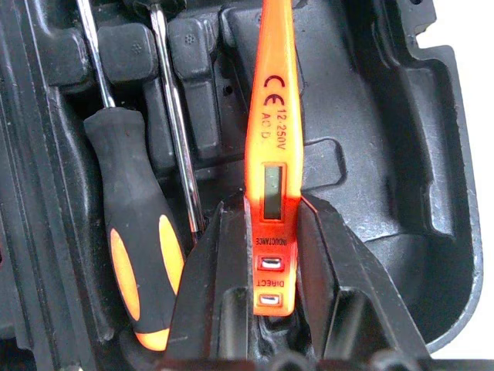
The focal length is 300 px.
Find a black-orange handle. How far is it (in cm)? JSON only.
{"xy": [144, 247], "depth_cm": 9.1}
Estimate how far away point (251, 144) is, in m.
0.09
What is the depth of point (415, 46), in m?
0.10
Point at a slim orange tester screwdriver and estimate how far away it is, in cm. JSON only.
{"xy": [275, 142], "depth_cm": 8.7}
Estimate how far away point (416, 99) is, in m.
0.11
